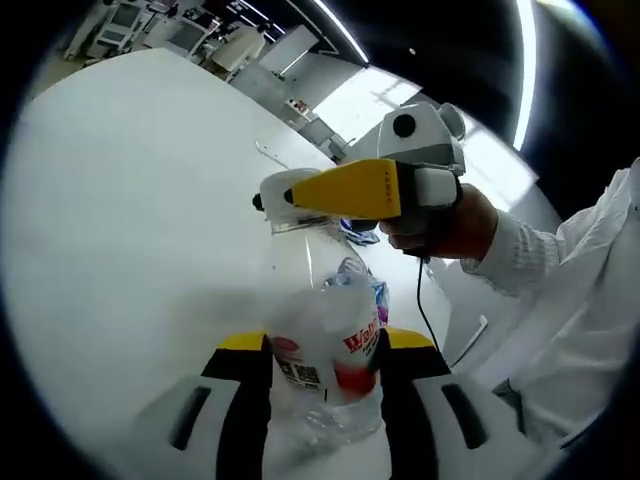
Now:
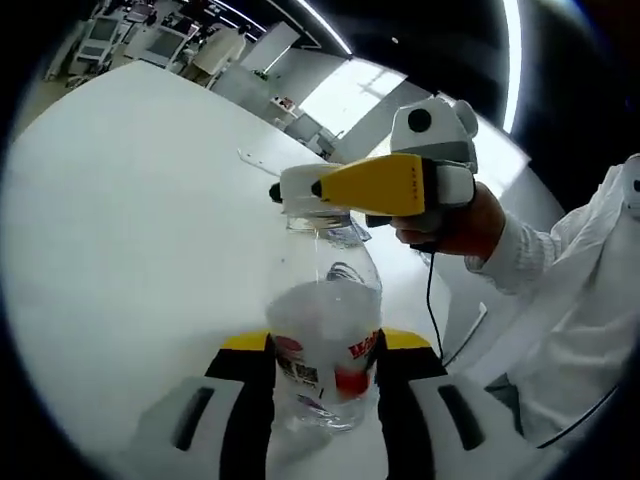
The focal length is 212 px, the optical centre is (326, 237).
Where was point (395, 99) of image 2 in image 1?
hidden
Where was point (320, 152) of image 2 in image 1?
[331, 157]
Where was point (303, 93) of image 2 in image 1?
[318, 97]
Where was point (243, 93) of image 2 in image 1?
[259, 91]
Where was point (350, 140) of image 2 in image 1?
[362, 147]
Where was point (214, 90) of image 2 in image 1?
[232, 84]
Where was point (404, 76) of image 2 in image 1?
[419, 88]
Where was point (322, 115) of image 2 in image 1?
[335, 121]
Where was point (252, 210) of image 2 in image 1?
hidden
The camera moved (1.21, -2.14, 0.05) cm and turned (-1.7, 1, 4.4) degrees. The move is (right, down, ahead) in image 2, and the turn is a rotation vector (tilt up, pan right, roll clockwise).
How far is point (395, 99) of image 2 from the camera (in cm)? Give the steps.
In image 1: hidden, so can't triangulate
Estimated depth ≈ 276.0 cm
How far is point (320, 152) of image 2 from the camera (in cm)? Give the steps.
In image 1: (331, 157)
Lens distortion: small
With the camera's turn undone = (331, 157) rotated by (1.7, -1, -4.4) degrees = (321, 150)
Parallax in y = 150 - 152 = -2 px, too small to triangulate
Estimated depth ≈ 316.5 cm
